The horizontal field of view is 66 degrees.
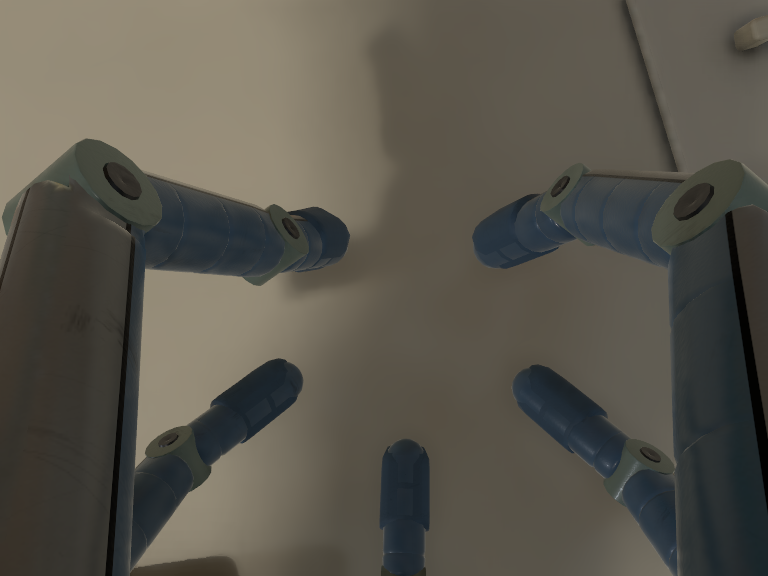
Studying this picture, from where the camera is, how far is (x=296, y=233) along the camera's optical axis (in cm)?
12.3

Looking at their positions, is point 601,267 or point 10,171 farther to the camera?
point 10,171

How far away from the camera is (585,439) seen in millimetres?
153

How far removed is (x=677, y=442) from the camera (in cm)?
5.6

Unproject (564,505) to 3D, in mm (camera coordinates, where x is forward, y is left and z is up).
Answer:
(225, -69, -83)

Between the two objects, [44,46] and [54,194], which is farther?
[44,46]

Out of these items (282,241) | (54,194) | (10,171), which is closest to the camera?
(54,194)

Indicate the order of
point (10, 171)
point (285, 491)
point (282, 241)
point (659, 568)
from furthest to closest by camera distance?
point (10, 171) → point (285, 491) → point (659, 568) → point (282, 241)

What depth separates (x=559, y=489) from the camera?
0.744 ft

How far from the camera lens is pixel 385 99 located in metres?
0.269

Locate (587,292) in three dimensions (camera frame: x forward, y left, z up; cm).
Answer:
(23.5, -8.1, -0.2)

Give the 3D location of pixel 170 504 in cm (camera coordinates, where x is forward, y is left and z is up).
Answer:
(13.8, 5.0, -5.1)

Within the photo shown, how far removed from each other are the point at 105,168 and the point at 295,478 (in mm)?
202

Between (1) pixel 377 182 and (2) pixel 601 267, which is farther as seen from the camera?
(1) pixel 377 182

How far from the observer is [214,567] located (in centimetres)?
25.5

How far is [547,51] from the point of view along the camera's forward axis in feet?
0.834

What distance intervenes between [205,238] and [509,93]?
0.197 m

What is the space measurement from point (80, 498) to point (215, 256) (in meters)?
0.056

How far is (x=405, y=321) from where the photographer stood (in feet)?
0.824

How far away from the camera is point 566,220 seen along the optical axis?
0.116 meters

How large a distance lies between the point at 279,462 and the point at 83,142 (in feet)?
0.668

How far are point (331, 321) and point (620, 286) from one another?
0.120m

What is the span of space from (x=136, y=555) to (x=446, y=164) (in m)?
0.189
